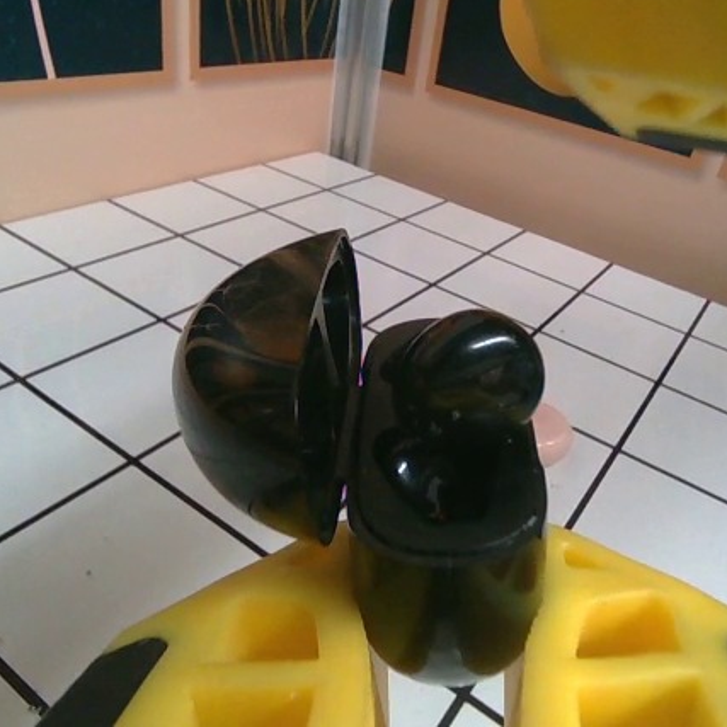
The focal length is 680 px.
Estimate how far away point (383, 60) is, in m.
0.83
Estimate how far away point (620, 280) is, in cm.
65.7
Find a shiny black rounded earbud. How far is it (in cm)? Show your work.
Pixel: (469, 370)
Edge pixels: (389, 374), (542, 364)
Size in pixels = sqrt((542 - 389)**2 + (374 - 364)**2) = 153 px
Actual size ~ 1.7 cm
Depth = focal length * actual size / size in pixels = 680 * 1.7 / 153 = 7.6 cm
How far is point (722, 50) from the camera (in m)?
0.10
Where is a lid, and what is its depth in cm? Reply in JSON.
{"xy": [268, 353], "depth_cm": 6.4}
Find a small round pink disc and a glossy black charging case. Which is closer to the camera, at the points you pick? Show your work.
Small round pink disc: at (555, 436), depth ~ 39.4 cm
Glossy black charging case: at (419, 433), depth ~ 6.9 cm
Depths: 6.9 < 39.4
Closer to the camera: glossy black charging case
